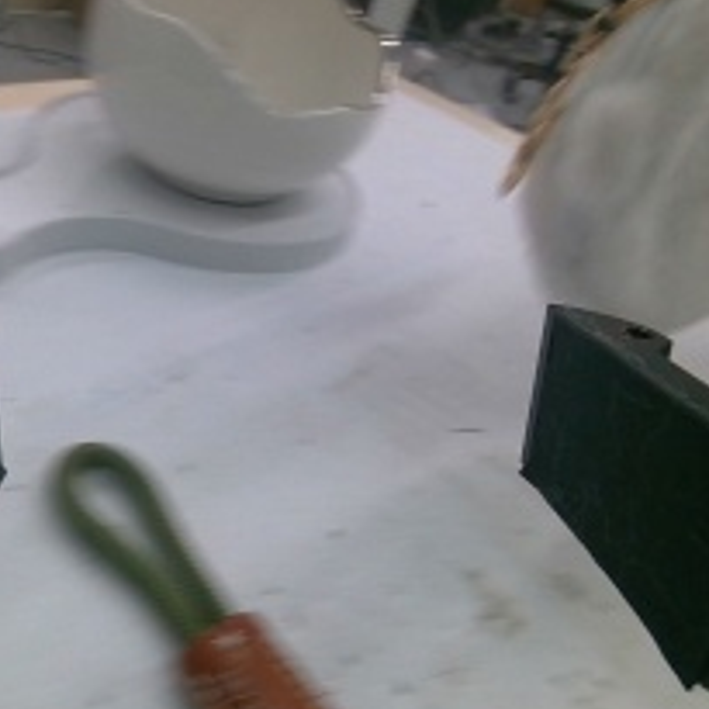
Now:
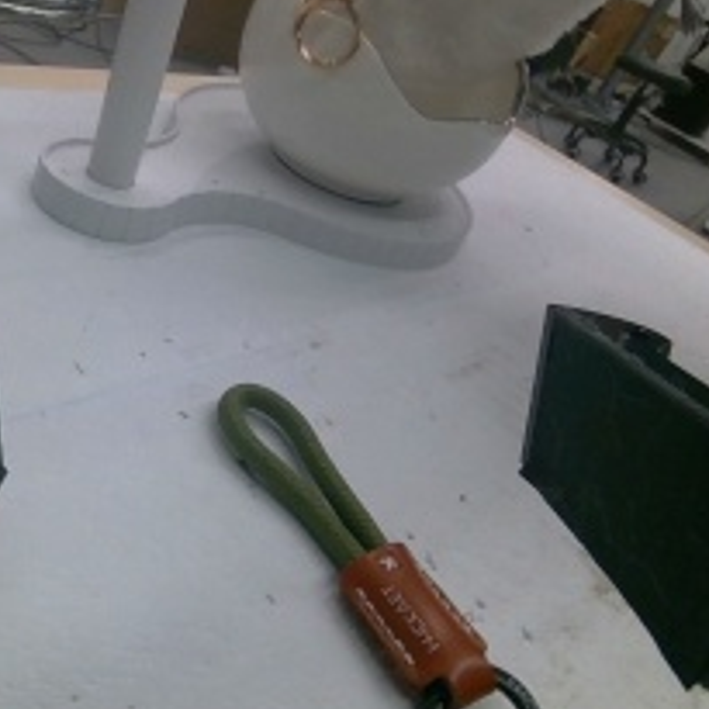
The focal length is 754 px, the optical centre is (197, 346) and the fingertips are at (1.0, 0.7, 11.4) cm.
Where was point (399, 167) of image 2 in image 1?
[266, 165]
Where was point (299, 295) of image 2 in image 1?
[164, 321]
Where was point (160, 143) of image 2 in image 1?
[9, 170]
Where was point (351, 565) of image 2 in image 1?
[192, 645]
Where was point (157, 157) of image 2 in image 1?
[7, 187]
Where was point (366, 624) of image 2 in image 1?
out of view
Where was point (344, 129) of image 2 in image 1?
[199, 133]
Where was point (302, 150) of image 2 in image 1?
[163, 158]
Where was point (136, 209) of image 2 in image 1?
out of view
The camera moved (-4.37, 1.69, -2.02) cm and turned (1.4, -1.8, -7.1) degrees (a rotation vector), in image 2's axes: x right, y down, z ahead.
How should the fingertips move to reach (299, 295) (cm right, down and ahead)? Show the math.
Same point in image 1: (164, 321)
Lens distortion: small
Without the rotation = (164, 321) rotated by (-1.4, 1.8, 7.1) degrees = (190, 337)
Disparity in x = 190 − 299 = -109 px
Pixels from centre = 190 − 197 = -7 px
Depth = (focal length × move right − pixels from centre × move ahead) / disparity = (754 × (-4.37) − (-7) × (-2.02)) / (-109) = (-3294.98 − 14.14) / (-109) = -3309.12 / (-109) = 30.4 cm
Right of the camera = (x − centre x) × depth / focal length = (299 − 197) × 30.4 / 754 = 4.1 cm
Down from the camera = (y − centre y) × depth / focal length = (295 − 346) × 30.4 / 754 = -2.1 cm
Offset = (right, down, depth) − fingertips = (4.1, -2.1, 30.4) − (1.0, 0.7, 11.4) = (3.1, -2.8, 19.0) cm
Would the fingertips close on that exact spot? no
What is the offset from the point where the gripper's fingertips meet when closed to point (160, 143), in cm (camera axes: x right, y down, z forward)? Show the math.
Same point in image 1: (9, 170)
Lens distortion: small
Without the rotation = (9, 170) rotated by (-1.4, 1.8, 7.1) degrees = (57, 170)
Disparity in x = 57 − 160 = -103 px
Pixels from centre = 57 − 197 = -140 px
Depth = (focal length × move right − pixels from centre × move ahead) / disparity = (754 × (-4.37) − (-140) × (-2.02)) / (-103) = (-3294.98 − 282.8) / (-103) = -3577.78 / (-103) = 34.7 cm
Right of the camera = (x − centre x) × depth / focal length = (160 − 197) × 34.7 / 754 = -1.7 cm
Down from the camera = (y − centre y) × depth / focal length = (143 − 346) × 34.7 / 754 = -9.3 cm
Offset = (right, down, depth) − fingertips = (-1.7, -9.3, 34.7) − (1.0, 0.7, 11.4) = (-2.7, -10.0, 23.3) cm
Would the fingertips close on that exact spot? no
